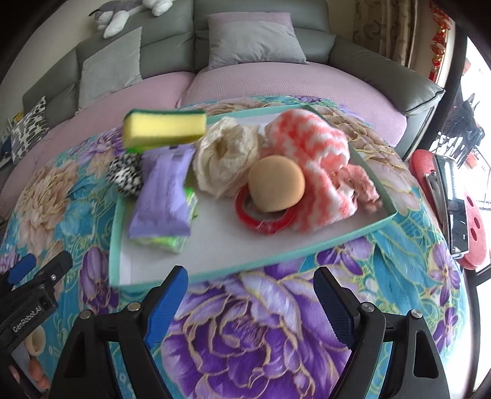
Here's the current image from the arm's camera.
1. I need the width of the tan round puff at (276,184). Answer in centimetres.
~5.0 cm.
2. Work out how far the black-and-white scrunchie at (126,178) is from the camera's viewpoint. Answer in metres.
~0.177 m.
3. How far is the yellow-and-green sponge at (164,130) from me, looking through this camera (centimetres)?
~16.8 cm.
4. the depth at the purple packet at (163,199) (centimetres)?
~15.3 cm.
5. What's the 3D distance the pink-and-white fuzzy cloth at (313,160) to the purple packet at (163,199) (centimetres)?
~13.8 cm.
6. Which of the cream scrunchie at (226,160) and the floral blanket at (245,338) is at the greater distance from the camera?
The cream scrunchie.
